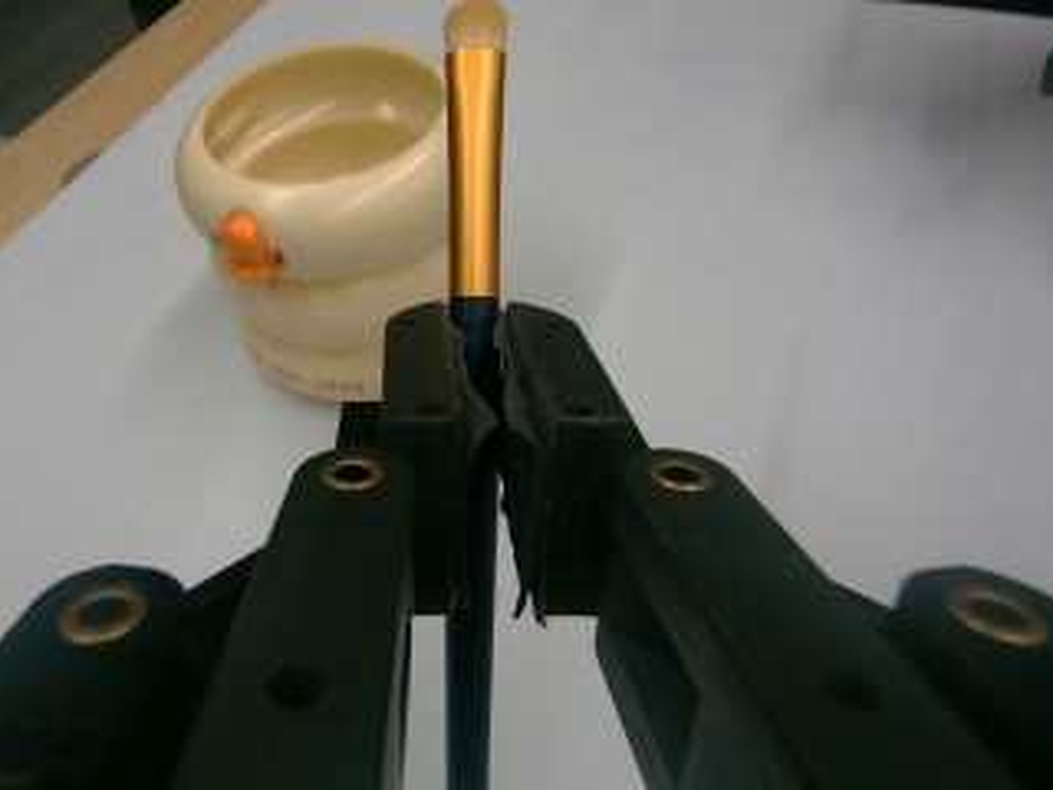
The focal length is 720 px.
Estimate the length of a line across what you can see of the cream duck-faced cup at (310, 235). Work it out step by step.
Actual size ≈ 12.5 cm
Edge pixels: (310, 47), (310, 396)
Apparent size = 396 − 47 = 349 px
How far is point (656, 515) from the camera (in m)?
0.071
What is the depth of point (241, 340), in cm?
30.7
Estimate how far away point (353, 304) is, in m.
0.227
